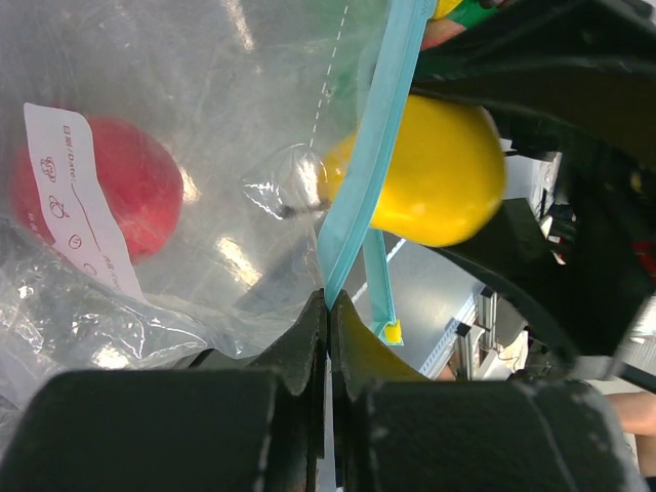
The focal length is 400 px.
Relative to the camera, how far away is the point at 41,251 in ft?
0.750

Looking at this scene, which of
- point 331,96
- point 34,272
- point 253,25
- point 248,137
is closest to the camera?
point 34,272

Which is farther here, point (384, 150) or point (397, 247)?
point (397, 247)

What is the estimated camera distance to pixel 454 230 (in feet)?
0.544

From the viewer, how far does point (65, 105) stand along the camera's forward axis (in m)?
0.213

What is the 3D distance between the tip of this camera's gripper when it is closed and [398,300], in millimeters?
460

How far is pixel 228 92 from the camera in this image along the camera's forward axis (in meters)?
0.281

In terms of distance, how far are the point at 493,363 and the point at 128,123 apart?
1.030 meters

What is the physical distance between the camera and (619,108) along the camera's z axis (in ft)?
0.335

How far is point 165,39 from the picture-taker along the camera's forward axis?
0.238 meters

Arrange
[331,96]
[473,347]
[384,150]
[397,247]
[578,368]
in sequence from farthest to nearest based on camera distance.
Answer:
1. [473,347]
2. [397,247]
3. [331,96]
4. [578,368]
5. [384,150]

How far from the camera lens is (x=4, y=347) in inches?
9.08

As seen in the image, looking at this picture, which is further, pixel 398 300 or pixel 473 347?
pixel 473 347

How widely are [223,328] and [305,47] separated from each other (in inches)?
9.60

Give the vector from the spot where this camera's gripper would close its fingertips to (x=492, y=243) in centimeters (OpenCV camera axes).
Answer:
(7.9, -2.1, 4.6)

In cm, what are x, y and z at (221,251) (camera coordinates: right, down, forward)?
(-9.0, 0.3, 32.5)

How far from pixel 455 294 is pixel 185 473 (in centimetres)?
79.5

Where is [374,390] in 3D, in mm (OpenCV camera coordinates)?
(4, 13, 35)

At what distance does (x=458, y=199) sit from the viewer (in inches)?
6.21

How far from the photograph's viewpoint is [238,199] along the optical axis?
0.319m

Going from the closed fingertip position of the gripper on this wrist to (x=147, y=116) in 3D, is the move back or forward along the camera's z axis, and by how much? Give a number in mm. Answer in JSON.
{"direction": "forward", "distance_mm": 97}

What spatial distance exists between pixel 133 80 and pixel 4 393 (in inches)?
7.96

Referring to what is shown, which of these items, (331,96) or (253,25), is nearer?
(253,25)

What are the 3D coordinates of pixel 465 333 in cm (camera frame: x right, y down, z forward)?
(28.3, 18.4, 85.9)

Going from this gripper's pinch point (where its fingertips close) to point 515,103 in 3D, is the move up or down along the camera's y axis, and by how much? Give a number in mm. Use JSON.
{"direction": "up", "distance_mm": 66}

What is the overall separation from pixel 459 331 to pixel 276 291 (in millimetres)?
588

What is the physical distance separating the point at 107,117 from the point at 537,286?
24.4 centimetres
